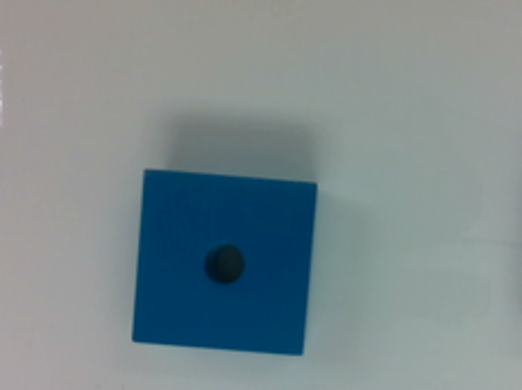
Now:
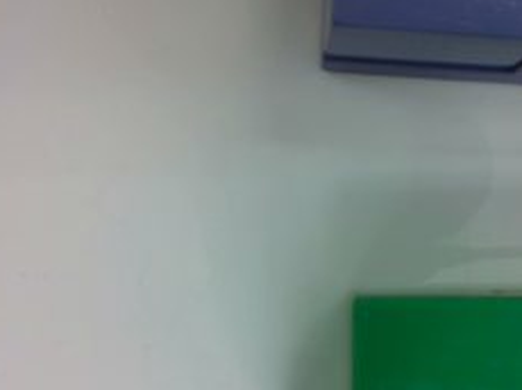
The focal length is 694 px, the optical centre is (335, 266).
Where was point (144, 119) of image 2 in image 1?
[451, 345]
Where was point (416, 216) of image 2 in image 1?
out of view
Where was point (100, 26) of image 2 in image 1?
[433, 301]
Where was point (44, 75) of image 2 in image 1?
[406, 324]
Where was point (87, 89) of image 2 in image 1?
[425, 331]
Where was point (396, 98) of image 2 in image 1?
out of view
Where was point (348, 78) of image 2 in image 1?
out of view
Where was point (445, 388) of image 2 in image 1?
out of view
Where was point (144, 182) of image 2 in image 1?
[450, 375]
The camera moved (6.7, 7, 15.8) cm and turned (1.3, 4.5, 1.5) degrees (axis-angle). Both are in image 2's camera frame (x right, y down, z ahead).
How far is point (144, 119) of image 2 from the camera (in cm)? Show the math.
Same point in image 1: (451, 345)
Lens distortion: small
With the camera's turn undone = (451, 345) rotated by (-1.3, -4.5, -1.5) degrees = (398, 358)
Parallax in x = 398 - 144 = 254 px
Pixels from centre = 398 - 335 = 63 px
Depth = (focal length * move right - pixels from centre * move ahead) / parallax = (694 * 6.7 - 63 * 15.8) / 254 = (4649.8 - 995.4) / 254 = 3654.4 / 254 = 14.4 cm
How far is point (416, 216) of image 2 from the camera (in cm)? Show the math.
Same point in image 1: out of view, so can't triangulate
Estimated depth ≈ 15.0 cm
